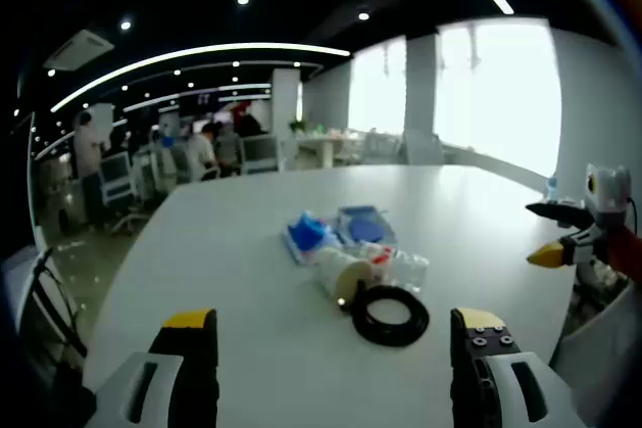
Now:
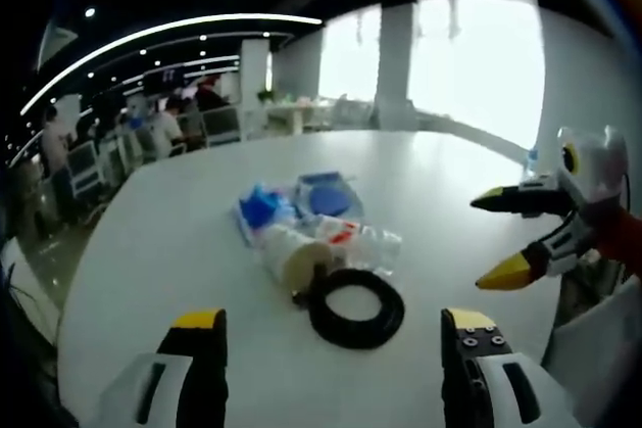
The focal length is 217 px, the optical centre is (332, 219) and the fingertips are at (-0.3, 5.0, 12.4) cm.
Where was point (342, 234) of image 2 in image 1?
[381, 256]
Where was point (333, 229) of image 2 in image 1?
[374, 252]
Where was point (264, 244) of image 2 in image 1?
[316, 263]
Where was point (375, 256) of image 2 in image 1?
[406, 276]
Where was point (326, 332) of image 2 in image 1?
[366, 333]
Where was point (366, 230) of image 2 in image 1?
[400, 254]
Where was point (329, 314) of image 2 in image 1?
[369, 319]
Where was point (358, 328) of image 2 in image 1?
[392, 330]
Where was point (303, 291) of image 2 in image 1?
[349, 301]
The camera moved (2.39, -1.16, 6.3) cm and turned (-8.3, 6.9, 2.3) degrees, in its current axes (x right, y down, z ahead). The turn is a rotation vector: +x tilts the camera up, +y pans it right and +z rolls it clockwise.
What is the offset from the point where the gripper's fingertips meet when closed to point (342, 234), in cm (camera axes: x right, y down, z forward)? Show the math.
Same point in image 1: (381, 256)
Lens distortion: too large to triangulate
Depth ~ 27.5 cm
Right of the camera = (x - centre x) * depth / focal length = (342 - 332) * 27.5 / 217 = 1.3 cm
Down from the camera = (y - centre y) * depth / focal length = (234 - 219) * 27.5 / 217 = 1.9 cm
Offset = (right, down, depth) - fingertips = (1.3, 1.9, 27.5) - (-0.3, 5.0, 12.4) = (1.6, -3.1, 15.1) cm
If I closed now, would that point be between the fingertips? no
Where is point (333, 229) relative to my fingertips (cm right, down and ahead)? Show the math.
Same point in image 1: (374, 252)
Lens distortion: small
With the camera's turn undone = (374, 252) rotated by (8.3, -6.9, -2.3) degrees = (348, 219)
Shift in x = 348 - 333 = 15 px
Pixels from centre = 348 - 332 = 16 px
Depth = (focal length * move right - pixels from centre * move ahead) / shift = (217 * 2.39 - 16 * 6.3) / 15 = (518.63 - 100.8) / 15 = 417.83 / 15 = 27.9 cm
Right of the camera = (x - centre x) * depth / focal length = (333 - 332) * 27.9 / 217 = 0.1 cm
Down from the camera = (y - centre y) * depth / focal length = (229 - 219) * 27.9 / 217 = 1.3 cm
Offset = (right, down, depth) - fingertips = (0.1, 1.3, 27.9) - (-0.3, 5.0, 12.4) = (0.4, -3.7, 15.5) cm
If I closed now, would that point be between the fingertips? no
